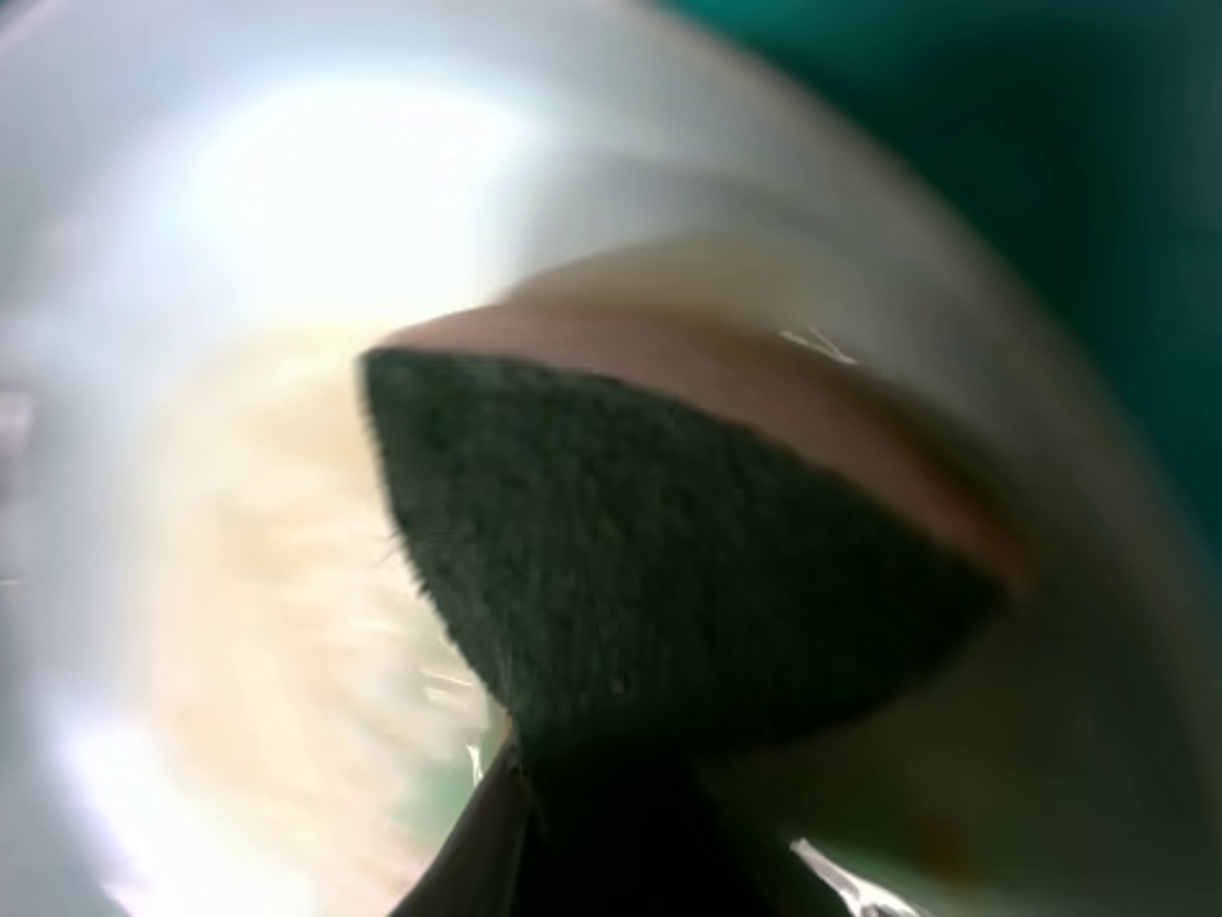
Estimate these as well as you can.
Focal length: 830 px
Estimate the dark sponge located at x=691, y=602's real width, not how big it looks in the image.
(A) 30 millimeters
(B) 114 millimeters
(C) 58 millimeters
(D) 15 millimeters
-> (A)
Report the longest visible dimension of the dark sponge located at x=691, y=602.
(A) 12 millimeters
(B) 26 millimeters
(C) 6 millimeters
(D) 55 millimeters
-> (D)
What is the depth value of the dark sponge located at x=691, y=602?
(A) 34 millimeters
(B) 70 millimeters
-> (B)
